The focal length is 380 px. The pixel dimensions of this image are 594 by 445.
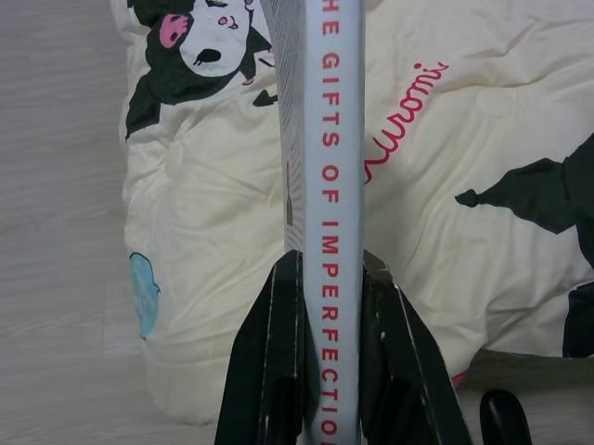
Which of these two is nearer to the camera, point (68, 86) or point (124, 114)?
point (124, 114)

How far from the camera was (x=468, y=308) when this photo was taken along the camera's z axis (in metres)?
0.257

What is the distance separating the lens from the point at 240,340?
0.070m

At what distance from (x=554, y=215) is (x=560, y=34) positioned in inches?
7.81

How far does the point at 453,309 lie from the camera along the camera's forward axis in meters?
0.262

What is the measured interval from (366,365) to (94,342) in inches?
31.87

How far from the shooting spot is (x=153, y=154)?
36.2cm

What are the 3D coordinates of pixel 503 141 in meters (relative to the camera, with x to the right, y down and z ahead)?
(0.168, -0.067, 0.313)

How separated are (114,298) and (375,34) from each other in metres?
0.694

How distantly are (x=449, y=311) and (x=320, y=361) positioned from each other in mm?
215

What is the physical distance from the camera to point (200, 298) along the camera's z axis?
0.966ft

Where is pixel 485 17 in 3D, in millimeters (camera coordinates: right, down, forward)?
(181, -198, 367)

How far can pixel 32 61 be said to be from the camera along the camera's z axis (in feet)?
3.227

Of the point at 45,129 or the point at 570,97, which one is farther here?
the point at 45,129

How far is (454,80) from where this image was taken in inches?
13.48

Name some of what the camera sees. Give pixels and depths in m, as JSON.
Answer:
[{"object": "book", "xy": [334, 185], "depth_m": 0.074}]

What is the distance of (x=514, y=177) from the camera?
0.938 ft
